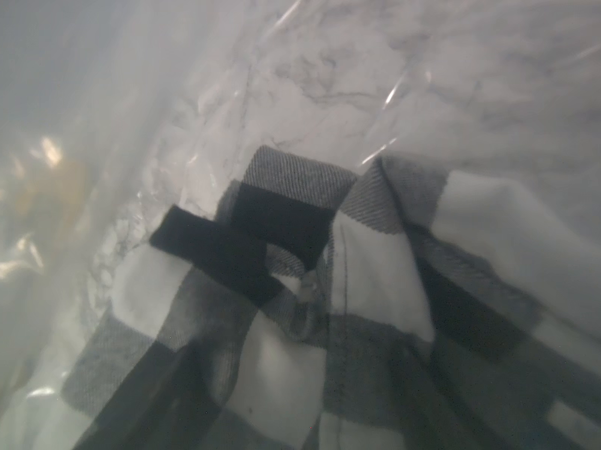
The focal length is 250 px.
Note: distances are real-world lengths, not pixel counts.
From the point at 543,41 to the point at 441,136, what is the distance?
5.1cm

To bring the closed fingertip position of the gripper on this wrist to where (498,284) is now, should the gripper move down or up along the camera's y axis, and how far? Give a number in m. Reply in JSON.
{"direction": "up", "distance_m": 0.028}

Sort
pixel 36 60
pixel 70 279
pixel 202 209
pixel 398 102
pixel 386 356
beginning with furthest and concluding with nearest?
pixel 36 60 > pixel 70 279 > pixel 202 209 > pixel 398 102 > pixel 386 356

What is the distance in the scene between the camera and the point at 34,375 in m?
0.23

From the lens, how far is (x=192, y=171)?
0.20m

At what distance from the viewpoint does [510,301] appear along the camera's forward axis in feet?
0.29

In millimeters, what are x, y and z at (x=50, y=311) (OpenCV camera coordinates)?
(-248, 80, 246)

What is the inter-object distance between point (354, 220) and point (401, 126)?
0.214ft

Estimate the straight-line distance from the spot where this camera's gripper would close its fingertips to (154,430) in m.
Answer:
0.05

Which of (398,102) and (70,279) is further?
(70,279)

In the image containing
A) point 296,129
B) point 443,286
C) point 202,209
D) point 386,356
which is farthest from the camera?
point 202,209

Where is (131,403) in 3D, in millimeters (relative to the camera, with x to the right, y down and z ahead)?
(-45, 44, 66)

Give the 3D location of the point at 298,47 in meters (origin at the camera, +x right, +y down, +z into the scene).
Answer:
(-0.002, -0.117, 0.175)

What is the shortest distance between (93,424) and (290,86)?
0.18m

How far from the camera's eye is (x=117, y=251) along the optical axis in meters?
0.22

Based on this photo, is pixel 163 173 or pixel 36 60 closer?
pixel 163 173

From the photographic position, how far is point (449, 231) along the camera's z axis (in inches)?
3.68

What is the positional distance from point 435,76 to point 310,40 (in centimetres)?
9.1

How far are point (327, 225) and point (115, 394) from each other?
81 mm

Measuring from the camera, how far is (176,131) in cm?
22.7

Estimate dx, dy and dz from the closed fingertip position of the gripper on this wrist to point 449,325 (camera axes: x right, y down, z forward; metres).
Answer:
(0.058, -0.013, 0.000)

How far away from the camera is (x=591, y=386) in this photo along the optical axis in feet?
0.26

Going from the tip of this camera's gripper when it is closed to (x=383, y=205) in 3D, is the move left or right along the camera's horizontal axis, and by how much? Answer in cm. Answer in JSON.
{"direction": "right", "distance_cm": 3.1}

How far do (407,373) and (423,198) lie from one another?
0.05 m

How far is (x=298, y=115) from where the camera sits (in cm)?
15.9

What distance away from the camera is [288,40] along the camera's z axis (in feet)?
0.60

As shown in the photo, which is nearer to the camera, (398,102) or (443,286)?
(443,286)
